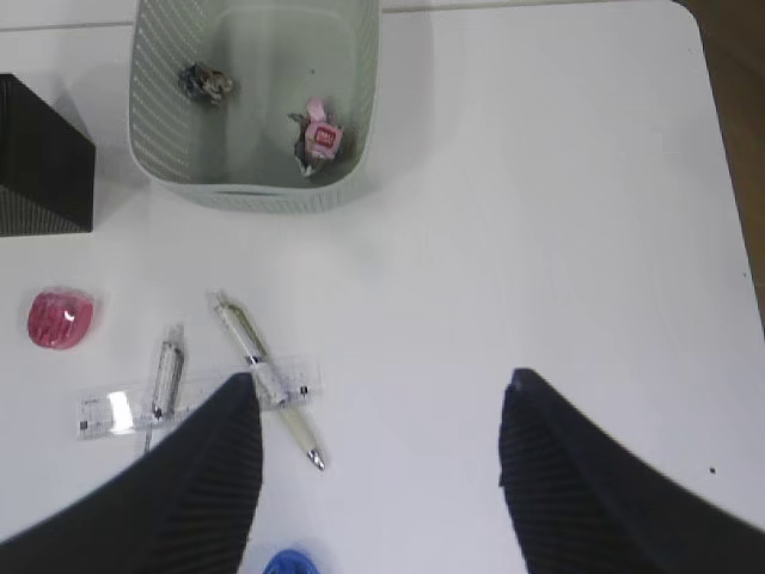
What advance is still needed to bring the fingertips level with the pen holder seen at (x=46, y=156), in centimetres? 28.1 centimetres.
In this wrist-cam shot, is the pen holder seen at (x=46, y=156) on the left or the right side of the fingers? Left.
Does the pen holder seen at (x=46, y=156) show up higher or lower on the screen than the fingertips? Higher.
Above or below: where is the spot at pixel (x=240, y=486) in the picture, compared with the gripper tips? Below.
